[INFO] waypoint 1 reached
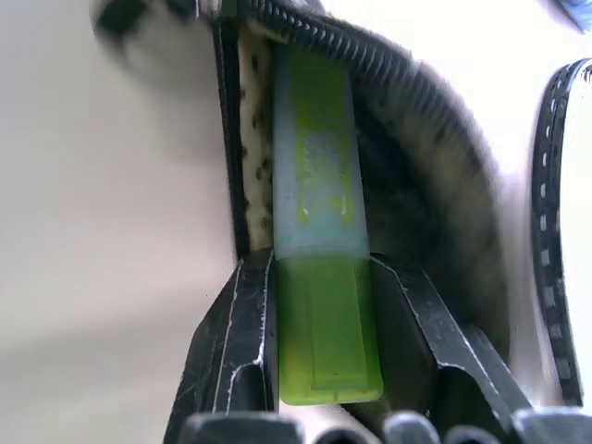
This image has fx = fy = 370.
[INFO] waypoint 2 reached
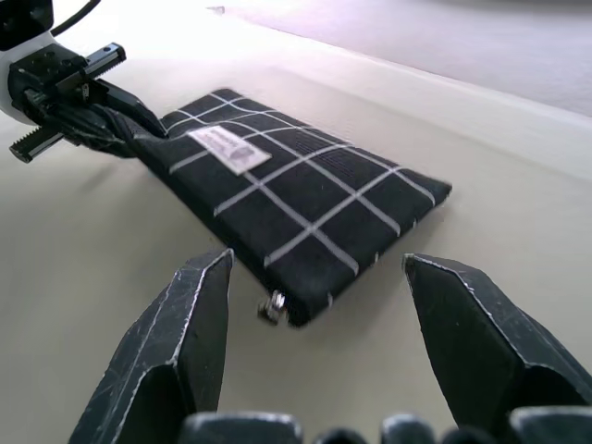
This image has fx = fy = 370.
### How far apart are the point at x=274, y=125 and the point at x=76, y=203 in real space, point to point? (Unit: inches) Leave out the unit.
6.3

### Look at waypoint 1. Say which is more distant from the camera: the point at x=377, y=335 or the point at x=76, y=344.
point at x=76, y=344

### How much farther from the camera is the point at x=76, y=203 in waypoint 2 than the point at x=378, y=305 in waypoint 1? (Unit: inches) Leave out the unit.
7.5

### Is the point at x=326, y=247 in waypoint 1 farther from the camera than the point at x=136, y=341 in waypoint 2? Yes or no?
Yes

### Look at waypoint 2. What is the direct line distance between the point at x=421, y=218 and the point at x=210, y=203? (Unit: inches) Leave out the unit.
4.3

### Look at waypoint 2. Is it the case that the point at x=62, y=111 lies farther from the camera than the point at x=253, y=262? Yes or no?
Yes

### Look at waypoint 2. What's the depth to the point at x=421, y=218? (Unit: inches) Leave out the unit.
7.4

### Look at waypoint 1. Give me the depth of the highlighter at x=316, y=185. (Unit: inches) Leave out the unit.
3.5

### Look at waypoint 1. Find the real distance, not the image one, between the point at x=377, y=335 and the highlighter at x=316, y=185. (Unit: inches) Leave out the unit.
1.5

